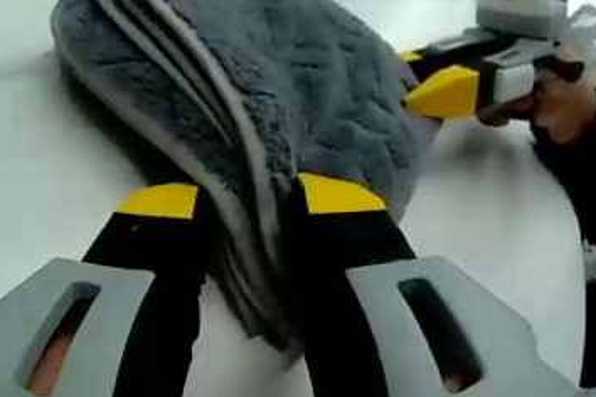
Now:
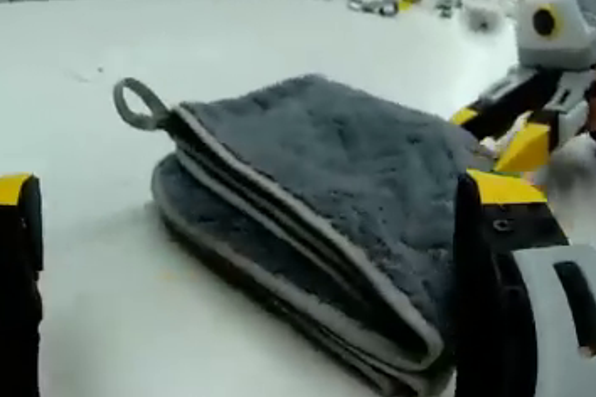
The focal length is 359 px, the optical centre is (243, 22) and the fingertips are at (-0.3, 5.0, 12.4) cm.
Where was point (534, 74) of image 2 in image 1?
[490, 38]
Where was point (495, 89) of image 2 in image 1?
[446, 42]
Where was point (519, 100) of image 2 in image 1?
[465, 53]
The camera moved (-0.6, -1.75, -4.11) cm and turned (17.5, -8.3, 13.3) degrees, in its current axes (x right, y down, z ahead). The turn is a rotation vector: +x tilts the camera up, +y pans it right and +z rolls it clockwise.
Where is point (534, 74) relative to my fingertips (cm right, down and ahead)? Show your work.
Same point in image 1: (490, 38)
Lens distortion: too large to triangulate
Estimated depth ≈ 22.4 cm
Right of the camera ≈ 24.4 cm
Down from the camera ≈ 4.4 cm
From the fingertips = (right, down, depth) − fingertips = (24.4, 4.4, 22.4) − (-0.3, 5.0, 12.4) = (24.7, -0.6, 10.0) cm
If I closed now, would that point be between the fingertips? no
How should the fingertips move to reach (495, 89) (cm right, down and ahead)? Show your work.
Same point in image 1: (446, 42)
Lens distortion: too large to triangulate
Estimated depth ≈ 24.2 cm
Right of the camera ≈ 21.2 cm
Down from the camera ≈ 5.7 cm
From the fingertips = (right, down, depth) − fingertips = (21.2, 5.7, 24.2) − (-0.3, 5.0, 12.4) = (21.5, 0.7, 11.8) cm
If I closed now, would that point be between the fingertips? no
